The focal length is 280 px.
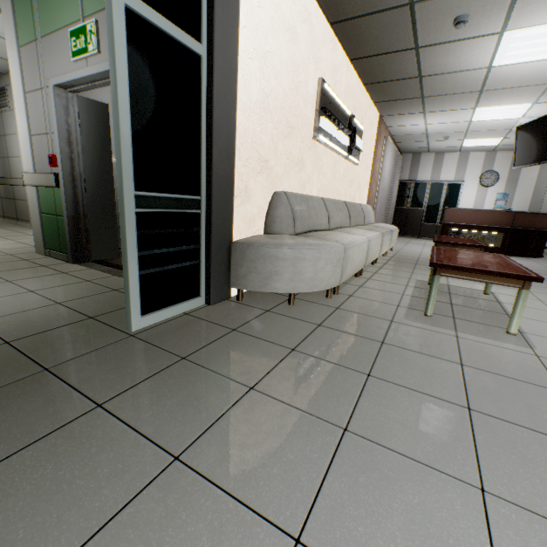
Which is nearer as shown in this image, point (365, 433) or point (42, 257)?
point (365, 433)

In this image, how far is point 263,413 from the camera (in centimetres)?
129

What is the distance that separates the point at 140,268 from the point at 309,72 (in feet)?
10.5

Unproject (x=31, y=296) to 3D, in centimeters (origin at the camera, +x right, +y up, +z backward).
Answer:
(-218, -21, -252)

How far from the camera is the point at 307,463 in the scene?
106 cm

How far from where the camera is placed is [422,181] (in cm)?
1068

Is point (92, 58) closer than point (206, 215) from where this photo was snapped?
No

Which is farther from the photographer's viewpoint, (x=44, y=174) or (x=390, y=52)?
(x=390, y=52)

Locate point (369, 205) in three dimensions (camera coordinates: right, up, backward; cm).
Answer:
(248, 175, -721)

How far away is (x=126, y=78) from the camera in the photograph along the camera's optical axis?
5.45ft

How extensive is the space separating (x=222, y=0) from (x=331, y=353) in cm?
268

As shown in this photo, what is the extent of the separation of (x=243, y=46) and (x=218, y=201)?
1.34 m

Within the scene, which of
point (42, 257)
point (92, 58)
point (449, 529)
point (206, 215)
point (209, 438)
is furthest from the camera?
point (42, 257)

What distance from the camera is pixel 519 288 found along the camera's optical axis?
230 centimetres

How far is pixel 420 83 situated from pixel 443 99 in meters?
1.03

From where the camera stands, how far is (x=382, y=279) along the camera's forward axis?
159 inches

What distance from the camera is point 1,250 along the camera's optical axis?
4.20 meters

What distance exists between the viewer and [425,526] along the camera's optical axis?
2.85 ft

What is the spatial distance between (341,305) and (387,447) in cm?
173

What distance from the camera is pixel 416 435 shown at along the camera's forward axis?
123 cm

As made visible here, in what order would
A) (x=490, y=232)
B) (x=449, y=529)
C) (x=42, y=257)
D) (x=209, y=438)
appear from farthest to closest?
(x=490, y=232)
(x=42, y=257)
(x=209, y=438)
(x=449, y=529)

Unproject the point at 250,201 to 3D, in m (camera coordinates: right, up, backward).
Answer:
(-0.23, 0.74, -2.89)

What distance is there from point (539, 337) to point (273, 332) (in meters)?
2.29
